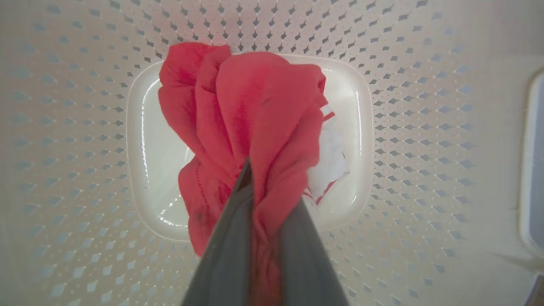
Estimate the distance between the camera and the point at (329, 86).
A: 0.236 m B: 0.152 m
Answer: A: 0.236 m
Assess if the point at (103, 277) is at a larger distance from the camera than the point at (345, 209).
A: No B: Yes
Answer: A: No
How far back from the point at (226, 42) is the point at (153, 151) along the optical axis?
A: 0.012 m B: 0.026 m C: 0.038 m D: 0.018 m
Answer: C: 0.038 m
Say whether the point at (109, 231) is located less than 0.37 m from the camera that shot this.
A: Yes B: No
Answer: A: Yes
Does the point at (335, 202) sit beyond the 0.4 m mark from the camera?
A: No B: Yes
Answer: A: No
